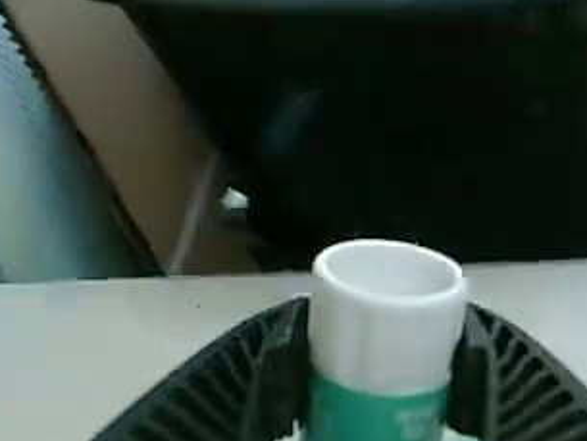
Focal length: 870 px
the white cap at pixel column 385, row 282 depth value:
131 millimeters
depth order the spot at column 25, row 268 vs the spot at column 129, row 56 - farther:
The spot at column 129, row 56
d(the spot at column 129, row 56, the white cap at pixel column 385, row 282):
1411 millimeters
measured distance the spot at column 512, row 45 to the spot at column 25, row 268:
870 millimeters
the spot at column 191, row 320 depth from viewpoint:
655 millimeters
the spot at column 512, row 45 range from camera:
614 millimeters
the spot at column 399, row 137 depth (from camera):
706 millimeters
